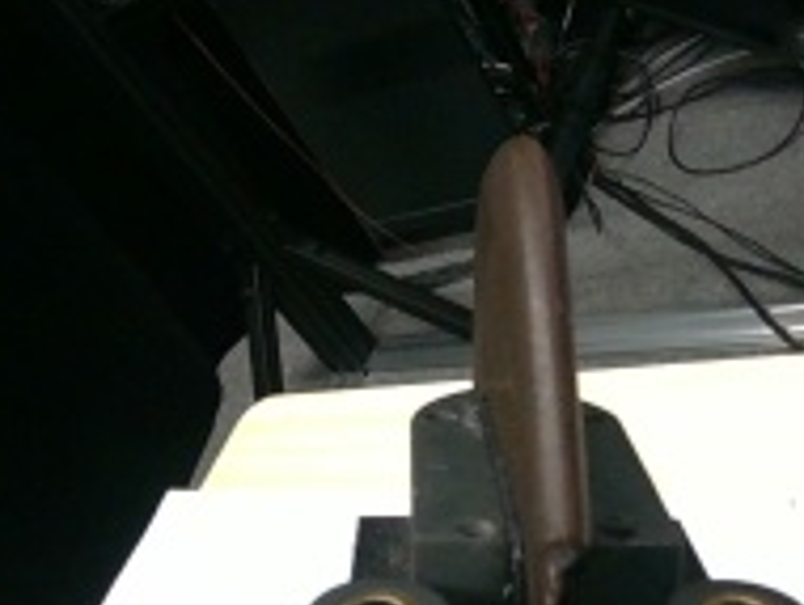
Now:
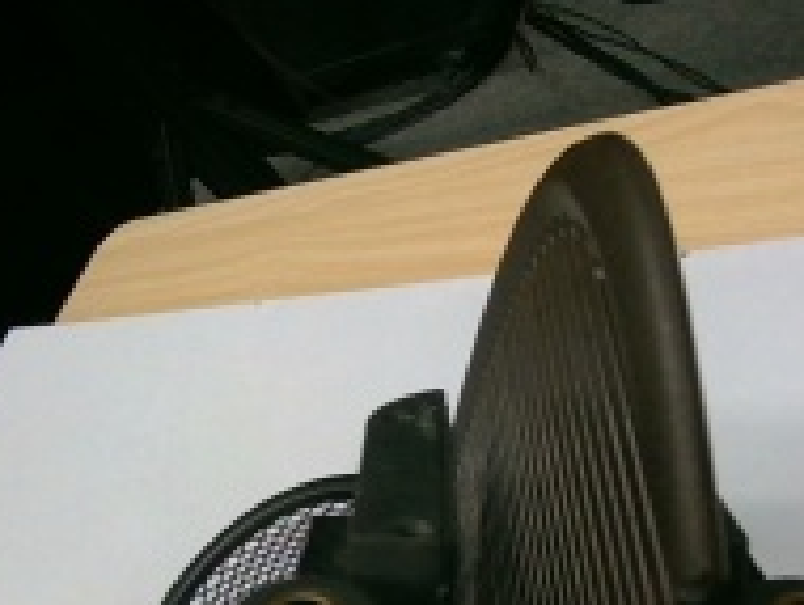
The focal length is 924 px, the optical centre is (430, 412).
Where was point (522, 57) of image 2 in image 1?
[589, 215]
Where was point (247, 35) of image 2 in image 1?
[336, 188]
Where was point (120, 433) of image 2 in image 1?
[276, 604]
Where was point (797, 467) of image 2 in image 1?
out of view
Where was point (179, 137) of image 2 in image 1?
[268, 277]
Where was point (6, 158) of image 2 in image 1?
[110, 291]
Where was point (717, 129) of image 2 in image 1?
out of view
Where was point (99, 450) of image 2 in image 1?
out of view
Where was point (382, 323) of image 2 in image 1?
hidden
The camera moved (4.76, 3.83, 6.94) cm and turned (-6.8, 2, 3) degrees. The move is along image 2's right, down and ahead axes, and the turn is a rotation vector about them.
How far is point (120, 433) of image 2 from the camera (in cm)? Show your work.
Same point in image 1: (276, 604)
Lens distortion: small
With the camera's turn undone = (276, 604) rotated by (6.8, -2, -3) degrees = (253, 501)
Disparity in x = 253 - 120 = 133 px
Pixels from centre = 253 - 430 = -177 px
Depth = (focal length × move right - pixels from centre × move ahead) / disparity = (924 × 4.76 - (-177) × 6.94) / 133 = (4398.24 - (-1228.38)) / 133 = 5626.62 / 133 = 42.3 cm
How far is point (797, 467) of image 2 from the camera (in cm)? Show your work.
Same point in image 1: out of view, so can't triangulate
Depth ≈ 24.8 cm
